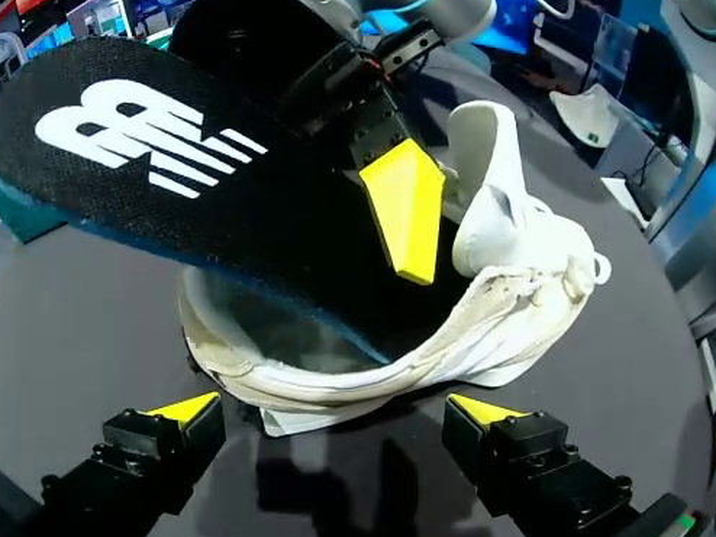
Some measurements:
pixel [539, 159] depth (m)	0.353
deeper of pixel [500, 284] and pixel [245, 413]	pixel [245, 413]
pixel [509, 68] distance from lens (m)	2.475
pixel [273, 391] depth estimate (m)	0.110
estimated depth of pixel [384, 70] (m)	0.114
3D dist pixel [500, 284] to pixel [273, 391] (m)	0.099
